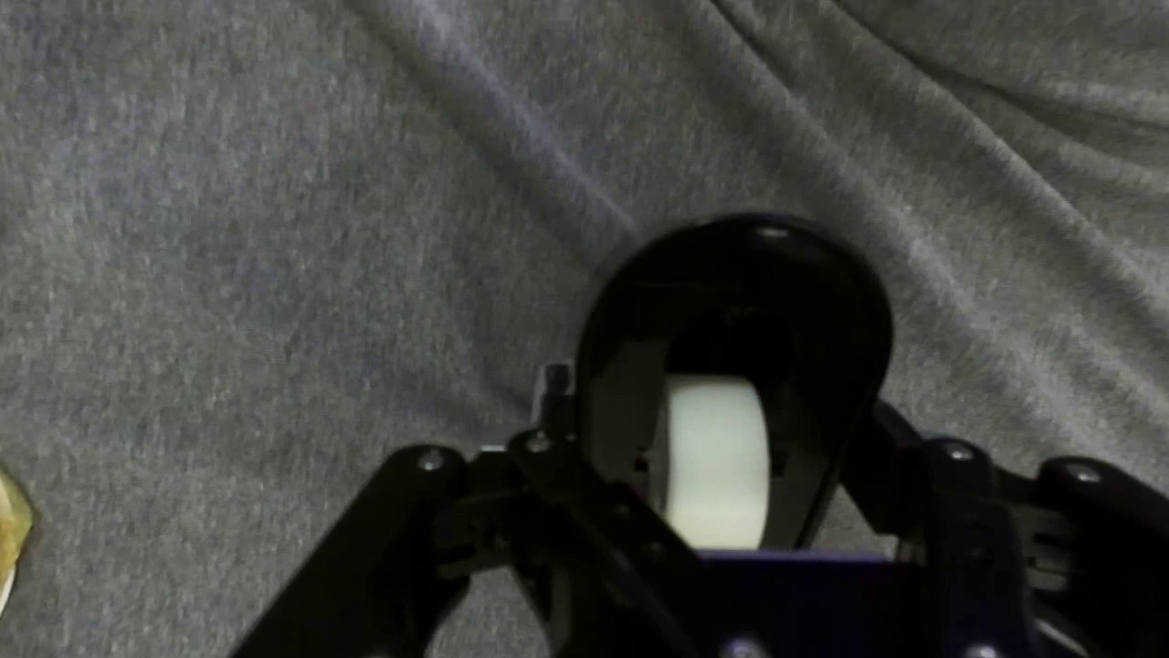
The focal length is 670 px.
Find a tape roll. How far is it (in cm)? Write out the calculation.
Position in the image: (717, 457)
Opposite edges: (668, 460), (770, 464)
Apparent size = sqrt((770 - 668)^2 + (464 - 460)^2) = 102 px
True size: about 2.3 cm
Distance from the camera = focal length * true size / apparent size = 670 * 2.3 / 102 = 15.1 cm
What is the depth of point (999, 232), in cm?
20.7
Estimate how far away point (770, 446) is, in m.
0.16
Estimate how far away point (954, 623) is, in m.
0.07
